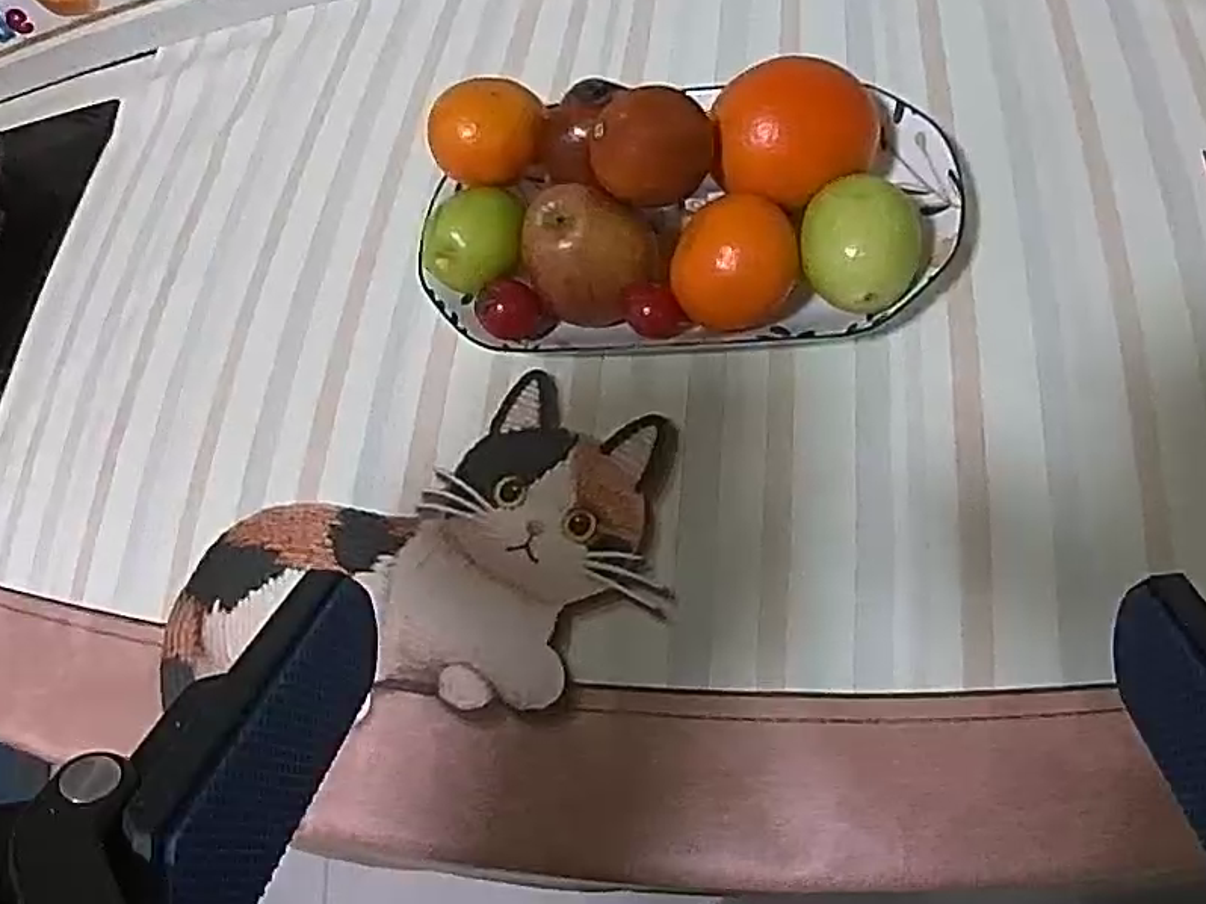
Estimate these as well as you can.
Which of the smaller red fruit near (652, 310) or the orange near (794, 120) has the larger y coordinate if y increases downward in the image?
the smaller red fruit
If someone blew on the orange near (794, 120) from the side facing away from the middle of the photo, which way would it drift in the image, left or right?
left
